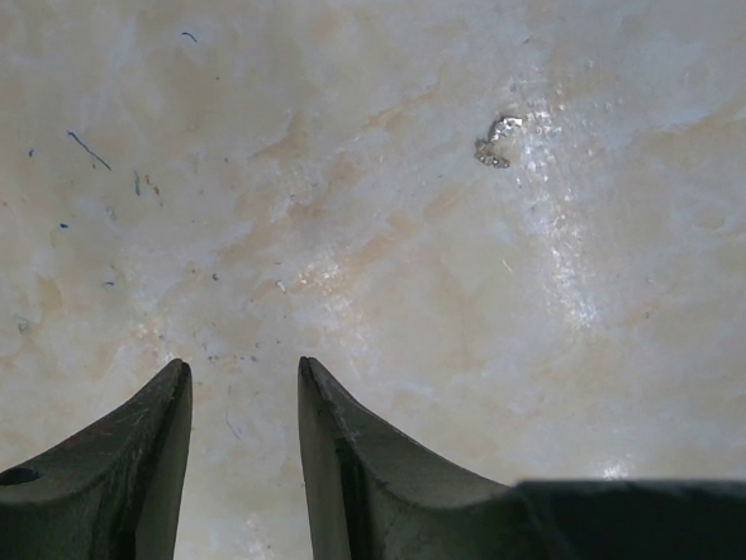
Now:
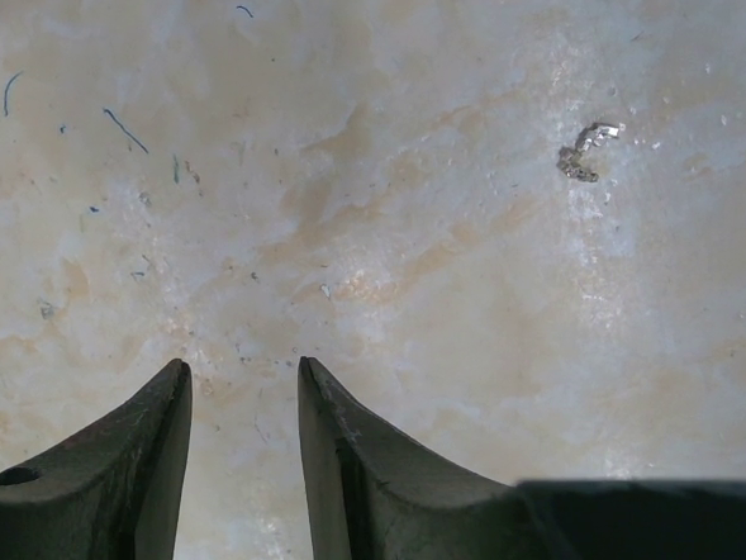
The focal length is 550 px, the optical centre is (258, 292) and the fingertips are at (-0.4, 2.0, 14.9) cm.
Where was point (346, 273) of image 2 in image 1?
[298, 267]
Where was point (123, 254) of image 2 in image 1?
[93, 265]
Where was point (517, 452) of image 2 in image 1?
[471, 427]
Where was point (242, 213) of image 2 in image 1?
[200, 219]
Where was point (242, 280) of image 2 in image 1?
[204, 282]
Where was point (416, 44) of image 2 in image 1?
[340, 57]
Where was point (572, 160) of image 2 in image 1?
[486, 150]
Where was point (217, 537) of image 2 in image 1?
[199, 539]
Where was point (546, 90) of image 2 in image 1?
[457, 90]
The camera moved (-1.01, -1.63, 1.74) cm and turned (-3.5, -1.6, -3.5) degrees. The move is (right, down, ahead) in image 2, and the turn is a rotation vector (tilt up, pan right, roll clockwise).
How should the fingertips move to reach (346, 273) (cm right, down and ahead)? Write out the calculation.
Match in image 1: (298, 267)
Lens distortion: small
With the camera's turn undone = (298, 267) rotated by (3.5, 1.6, 3.5) degrees = (316, 236)
Disparity in y = 236 - 273 = -37 px
Pixels from centre = 236 - 292 = -56 px
Depth = (focal length * move down - pixels from centre * move ahead) / disparity = (550 * (-1.63) - (-56) * 1.74) / (-37) = (-896.5 - (-97.44)) / (-37) = -799.06 / (-37) = 21.6 cm
Right of the camera = (x - centre x) * depth / focal length = (346 - 258) * 21.6 / 550 = 3.5 cm
Down from the camera = (y - centre y) * depth / focal length = (273 - 292) * 21.6 / 550 = -0.7 cm
Offset = (right, down, depth) - fingertips = (3.5, -0.7, 21.6) - (-0.4, 2.0, 14.9) = (3.9, -2.7, 6.7) cm
Would the fingertips close on that exact spot? no
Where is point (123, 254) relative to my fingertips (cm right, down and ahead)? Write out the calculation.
Match in image 1: (93, 265)
Lens distortion: small
With the camera's turn undone = (93, 265) rotated by (3.5, 1.6, 3.5) degrees = (112, 222)
Disparity in y = 222 - 254 = -32 px
Pixels from centre = 222 - 292 = -70 px
Depth = (focal length * move down - pixels from centre * move ahead) / disparity = (550 * (-1.63) - (-70) * 1.74) / (-32) = (-896.5 - (-121.8)) / (-32) = -774.7 / (-32) = 24.2 cm
Right of the camera = (x - centre x) * depth / focal length = (123 - 258) * 24.2 / 550 = -5.9 cm
Down from the camera = (y - centre y) * depth / focal length = (254 - 292) * 24.2 / 550 = -1.7 cm
Offset = (right, down, depth) - fingertips = (-5.9, -1.7, 24.2) - (-0.4, 2.0, 14.9) = (-5.5, -3.7, 9.3) cm
Would the fingertips close on that exact spot? no
